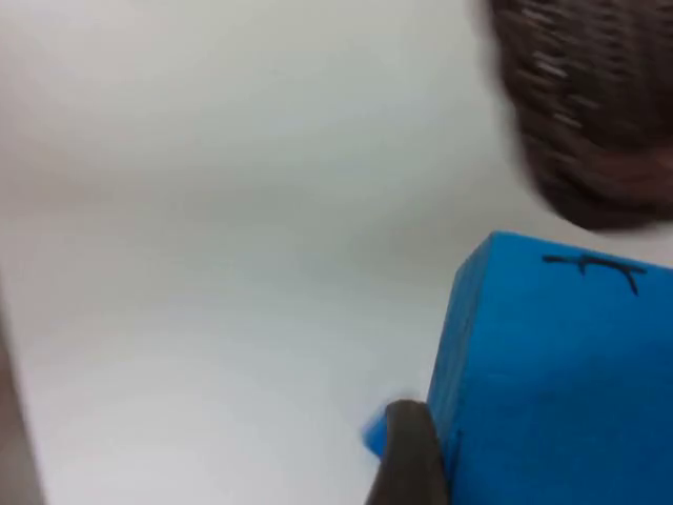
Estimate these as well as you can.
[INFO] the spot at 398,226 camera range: 41 cm.
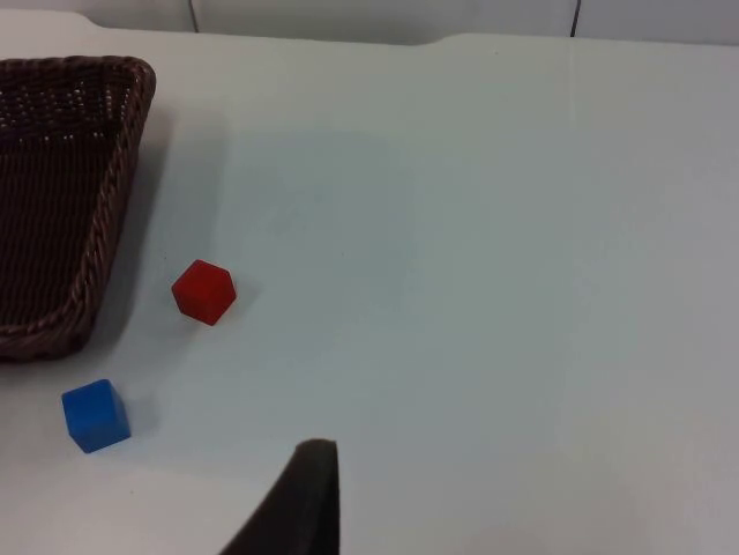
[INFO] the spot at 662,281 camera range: 51 cm.
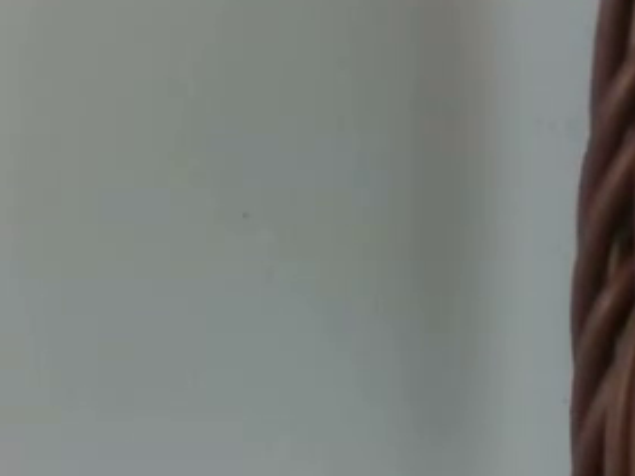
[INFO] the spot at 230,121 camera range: 32 cm.
